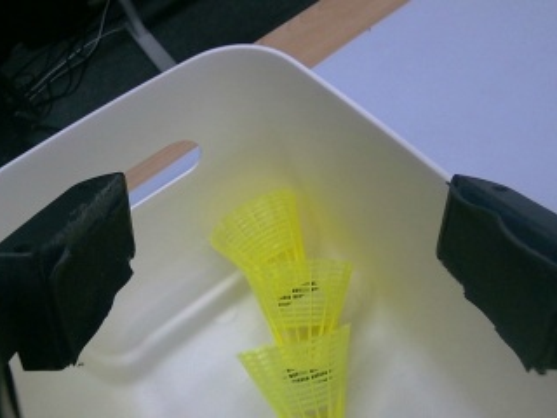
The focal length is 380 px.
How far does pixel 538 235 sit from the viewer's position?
2.82 inches

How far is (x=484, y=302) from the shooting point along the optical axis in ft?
0.282

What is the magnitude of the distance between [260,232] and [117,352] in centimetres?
12.7

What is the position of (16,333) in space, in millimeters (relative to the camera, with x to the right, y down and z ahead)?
(-48, 23, 66)

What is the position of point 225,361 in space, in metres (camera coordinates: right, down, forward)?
(-0.034, 0.097, 0.239)

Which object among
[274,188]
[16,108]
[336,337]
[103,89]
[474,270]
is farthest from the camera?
[103,89]

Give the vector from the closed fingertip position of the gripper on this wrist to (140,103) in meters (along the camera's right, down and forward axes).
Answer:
(-0.063, -0.043, 0.061)

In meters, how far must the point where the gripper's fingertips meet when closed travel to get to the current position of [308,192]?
0.128

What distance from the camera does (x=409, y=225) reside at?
160mm

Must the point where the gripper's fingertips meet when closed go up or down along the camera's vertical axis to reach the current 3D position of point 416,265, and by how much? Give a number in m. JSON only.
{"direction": "down", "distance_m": 0.031}

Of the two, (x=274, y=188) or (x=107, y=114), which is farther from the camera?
(x=274, y=188)

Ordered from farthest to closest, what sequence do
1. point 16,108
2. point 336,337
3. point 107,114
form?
point 16,108 > point 336,337 > point 107,114

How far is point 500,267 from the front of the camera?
8.0cm

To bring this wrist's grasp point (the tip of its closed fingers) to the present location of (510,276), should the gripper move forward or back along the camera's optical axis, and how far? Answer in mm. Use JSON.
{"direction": "back", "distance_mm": 31}

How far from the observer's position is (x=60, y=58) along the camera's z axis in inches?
64.20

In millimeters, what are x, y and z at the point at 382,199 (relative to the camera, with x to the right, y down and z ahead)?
(44, -4, 165)

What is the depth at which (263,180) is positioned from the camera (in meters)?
0.238

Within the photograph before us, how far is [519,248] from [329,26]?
39.6 centimetres

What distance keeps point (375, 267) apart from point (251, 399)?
0.356ft

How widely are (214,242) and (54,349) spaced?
0.592ft

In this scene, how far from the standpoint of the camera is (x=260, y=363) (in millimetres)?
207

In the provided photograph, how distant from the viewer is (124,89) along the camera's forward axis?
146.4 centimetres

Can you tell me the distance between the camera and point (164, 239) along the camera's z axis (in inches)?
9.15

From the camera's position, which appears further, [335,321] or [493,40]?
[493,40]

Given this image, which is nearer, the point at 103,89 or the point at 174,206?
the point at 174,206

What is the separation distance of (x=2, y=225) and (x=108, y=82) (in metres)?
1.535

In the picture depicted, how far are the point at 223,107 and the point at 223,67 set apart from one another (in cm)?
2.2
